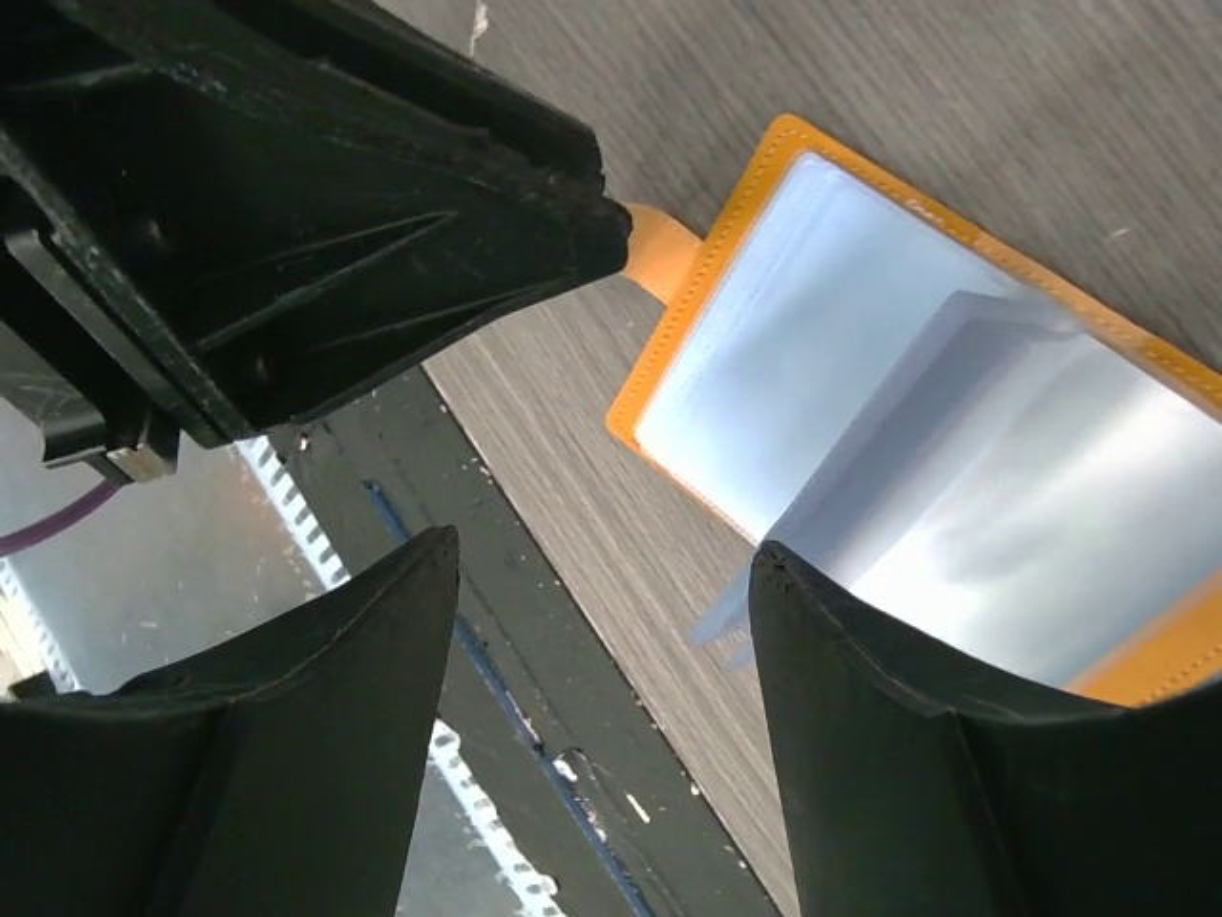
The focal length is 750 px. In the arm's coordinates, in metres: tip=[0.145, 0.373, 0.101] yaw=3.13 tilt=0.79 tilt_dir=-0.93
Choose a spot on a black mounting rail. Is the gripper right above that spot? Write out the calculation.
Black mounting rail: pixel (552, 725)
Going straight down, the gripper lands at: (740, 463)
Offset right in the image ≈ -0.078 m
Offset up in the image ≈ -0.124 m
Image right, in the arm's axes = (cos(yaw), sin(yaw)) = (cos(3.13), sin(3.13)) = (-1.000, 0.012)
Image up, in the arm's axes = (-sin(yaw), cos(yaw)) = (-0.012, -1.000)
Move = offset right × image right + offset up × image up = -0.078 × (-1.000, 0.012) + (-0.124) × (-0.012, -1.000) = (0.079, 0.123) m
Target = tip + move = (0.145, 0.373) + (0.079, 0.123) = (0.224, 0.496) m
Distance to move = √(0.079² + 0.123²) = 0.146 m
Lined up (within 0.02 m)? 0.146 ≥ 0.02, so no
